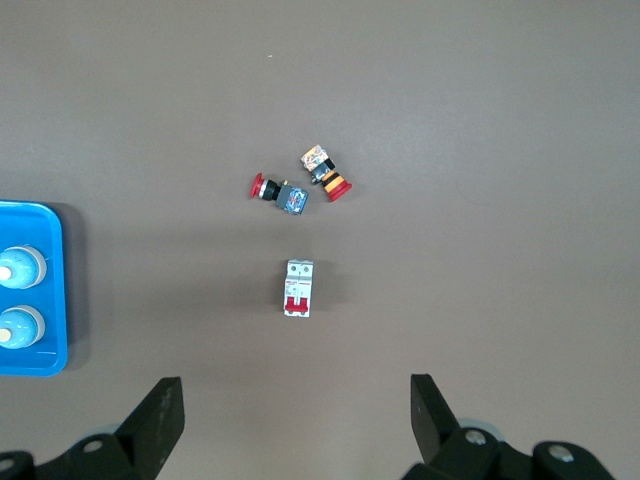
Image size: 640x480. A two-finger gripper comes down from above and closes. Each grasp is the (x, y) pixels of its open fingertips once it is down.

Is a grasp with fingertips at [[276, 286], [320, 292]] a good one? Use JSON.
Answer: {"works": true}

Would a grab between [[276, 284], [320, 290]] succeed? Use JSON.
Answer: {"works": true}

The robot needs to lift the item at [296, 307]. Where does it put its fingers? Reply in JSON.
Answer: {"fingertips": [[279, 286], [318, 288]]}

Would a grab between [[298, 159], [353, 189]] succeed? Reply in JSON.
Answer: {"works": true}

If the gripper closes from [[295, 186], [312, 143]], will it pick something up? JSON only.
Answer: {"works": false, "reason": "blocked"}

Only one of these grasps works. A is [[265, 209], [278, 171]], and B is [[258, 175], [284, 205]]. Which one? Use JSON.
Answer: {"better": "A", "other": "finger_hits_object"}

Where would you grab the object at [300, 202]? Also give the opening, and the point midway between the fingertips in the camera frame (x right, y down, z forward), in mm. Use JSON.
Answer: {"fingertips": [[274, 210], [288, 175]], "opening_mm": 56, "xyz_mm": [-59, -70, 561]}

